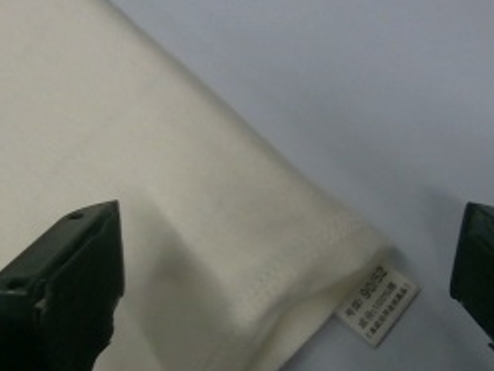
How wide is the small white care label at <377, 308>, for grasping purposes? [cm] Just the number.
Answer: 1.1
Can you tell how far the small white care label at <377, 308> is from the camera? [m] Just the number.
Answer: 0.109
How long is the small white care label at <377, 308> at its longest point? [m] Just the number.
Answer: 0.019
